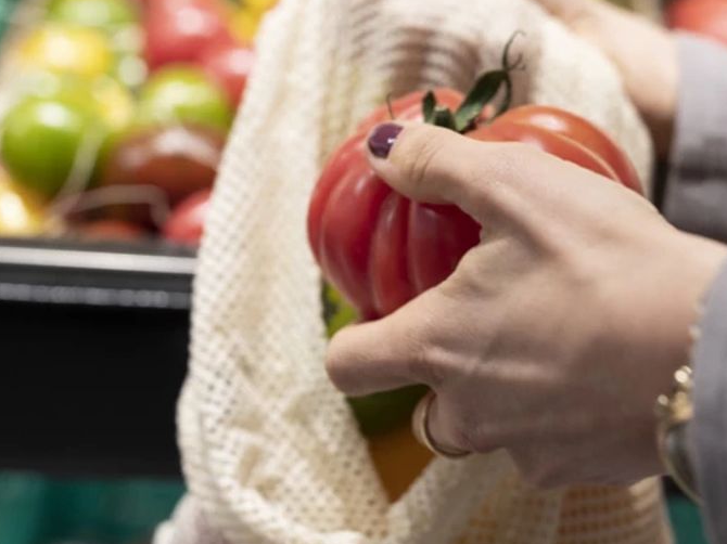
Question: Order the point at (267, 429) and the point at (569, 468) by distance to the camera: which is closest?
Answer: The point at (569, 468)

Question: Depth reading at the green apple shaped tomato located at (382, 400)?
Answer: 79.1 cm

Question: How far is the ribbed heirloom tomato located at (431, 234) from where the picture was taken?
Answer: 71.5 cm

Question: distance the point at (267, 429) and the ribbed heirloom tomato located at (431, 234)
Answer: 12.2 cm

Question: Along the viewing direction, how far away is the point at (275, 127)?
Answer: 82.4 cm

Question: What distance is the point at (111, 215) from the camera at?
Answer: 110.5 cm

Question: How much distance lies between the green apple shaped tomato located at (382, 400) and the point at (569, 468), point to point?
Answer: 13.4 cm

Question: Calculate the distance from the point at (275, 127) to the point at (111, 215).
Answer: 30.0 cm

